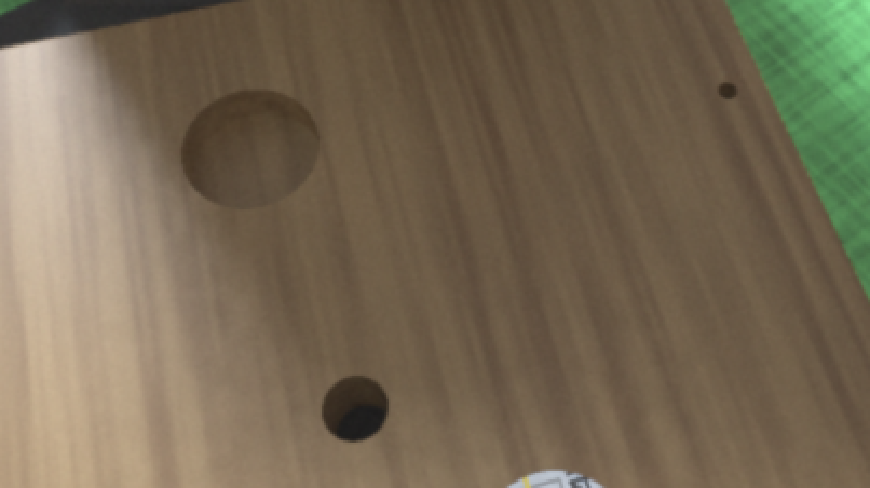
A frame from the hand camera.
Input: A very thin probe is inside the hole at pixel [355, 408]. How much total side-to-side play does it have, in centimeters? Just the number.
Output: 1.1
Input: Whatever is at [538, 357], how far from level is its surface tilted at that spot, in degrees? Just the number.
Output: 0
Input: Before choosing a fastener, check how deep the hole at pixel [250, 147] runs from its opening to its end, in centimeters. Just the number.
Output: 1.0
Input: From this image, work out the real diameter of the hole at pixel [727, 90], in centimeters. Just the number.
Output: 0.4
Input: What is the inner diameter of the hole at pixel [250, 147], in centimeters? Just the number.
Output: 2.6
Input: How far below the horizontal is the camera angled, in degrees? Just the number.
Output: 67
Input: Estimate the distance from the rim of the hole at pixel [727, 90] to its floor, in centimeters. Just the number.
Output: 0.4
